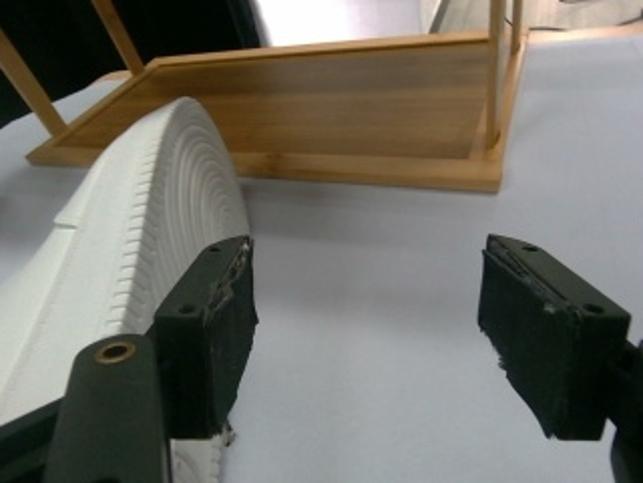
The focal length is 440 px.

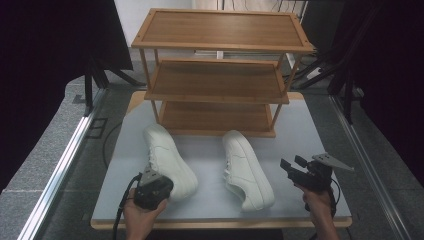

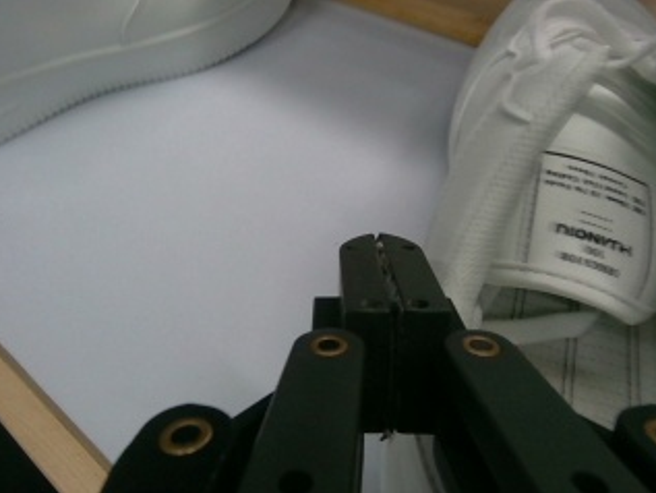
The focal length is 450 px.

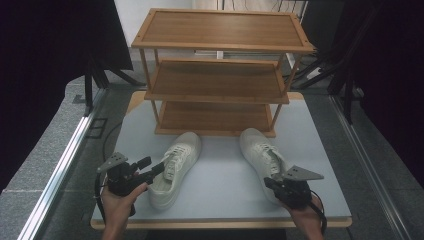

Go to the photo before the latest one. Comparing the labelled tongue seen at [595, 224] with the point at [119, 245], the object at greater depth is the point at [119, 245].
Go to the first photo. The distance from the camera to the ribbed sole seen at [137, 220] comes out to 0.16 m.
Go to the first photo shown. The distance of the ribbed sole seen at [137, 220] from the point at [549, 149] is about 0.26 m.
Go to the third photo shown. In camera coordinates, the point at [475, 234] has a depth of 0.12 m.
